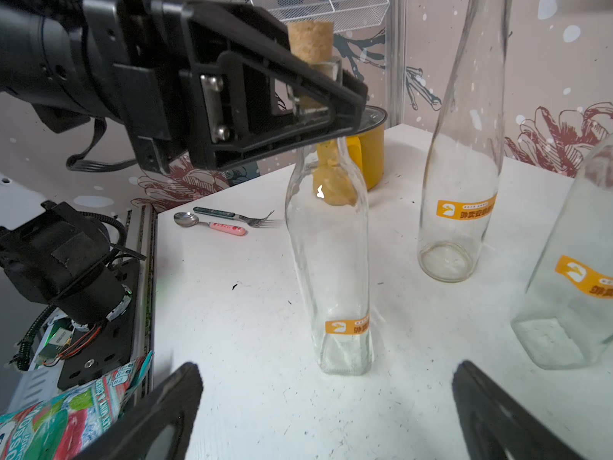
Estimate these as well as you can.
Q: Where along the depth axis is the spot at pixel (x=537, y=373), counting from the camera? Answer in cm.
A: 23 cm
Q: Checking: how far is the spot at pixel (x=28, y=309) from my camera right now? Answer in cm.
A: 44 cm
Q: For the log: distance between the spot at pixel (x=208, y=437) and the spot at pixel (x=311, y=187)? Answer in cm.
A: 25 cm
